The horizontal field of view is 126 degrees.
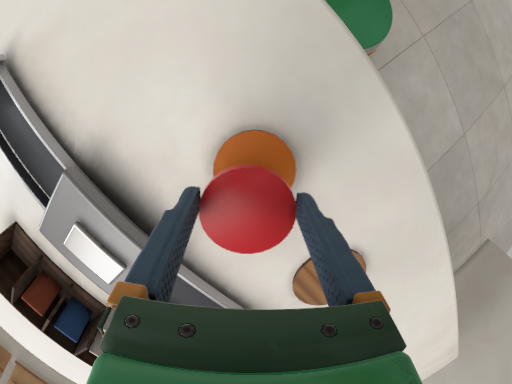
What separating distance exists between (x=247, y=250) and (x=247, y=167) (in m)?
0.07

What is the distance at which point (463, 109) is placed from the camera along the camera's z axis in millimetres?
868

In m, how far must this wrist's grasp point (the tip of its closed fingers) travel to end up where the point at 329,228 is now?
0.07

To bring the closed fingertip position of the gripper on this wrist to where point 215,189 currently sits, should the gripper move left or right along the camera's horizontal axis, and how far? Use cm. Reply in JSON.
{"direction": "left", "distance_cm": 2.1}

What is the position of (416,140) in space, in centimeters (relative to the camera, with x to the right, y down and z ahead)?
(78.8, -25.3, 93.8)

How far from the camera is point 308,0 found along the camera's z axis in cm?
15.3

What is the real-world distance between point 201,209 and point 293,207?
0.212ft

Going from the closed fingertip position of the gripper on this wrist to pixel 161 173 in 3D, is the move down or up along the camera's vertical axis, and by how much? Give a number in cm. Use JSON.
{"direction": "up", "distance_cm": 2.4}

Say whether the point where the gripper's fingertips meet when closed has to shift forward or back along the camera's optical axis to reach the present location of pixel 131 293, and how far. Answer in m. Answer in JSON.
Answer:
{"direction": "back", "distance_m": 0.103}

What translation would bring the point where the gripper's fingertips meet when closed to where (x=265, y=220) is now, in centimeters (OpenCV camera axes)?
(1.2, 1.4, -0.5)

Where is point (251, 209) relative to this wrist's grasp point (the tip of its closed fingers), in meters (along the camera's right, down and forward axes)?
(0.003, 0.006, -0.009)

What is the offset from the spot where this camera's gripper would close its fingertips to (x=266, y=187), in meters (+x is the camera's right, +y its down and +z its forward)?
(0.013, -0.009, -0.014)

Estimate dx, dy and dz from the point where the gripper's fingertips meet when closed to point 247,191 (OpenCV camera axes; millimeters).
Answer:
(0, -6, -15)

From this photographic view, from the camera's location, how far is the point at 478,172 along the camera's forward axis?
1024mm

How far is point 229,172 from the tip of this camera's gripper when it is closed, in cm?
2.8

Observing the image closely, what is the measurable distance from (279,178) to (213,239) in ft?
0.22

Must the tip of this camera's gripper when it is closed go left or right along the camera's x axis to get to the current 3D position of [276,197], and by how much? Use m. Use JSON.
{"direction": "right", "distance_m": 0.019}

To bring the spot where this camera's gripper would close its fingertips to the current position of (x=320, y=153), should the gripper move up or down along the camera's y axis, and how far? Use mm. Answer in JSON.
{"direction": "up", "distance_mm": 42}

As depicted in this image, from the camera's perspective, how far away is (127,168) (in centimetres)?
20.8

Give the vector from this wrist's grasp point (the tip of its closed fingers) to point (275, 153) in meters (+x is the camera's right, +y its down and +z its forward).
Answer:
(0.023, -0.040, 0.036)
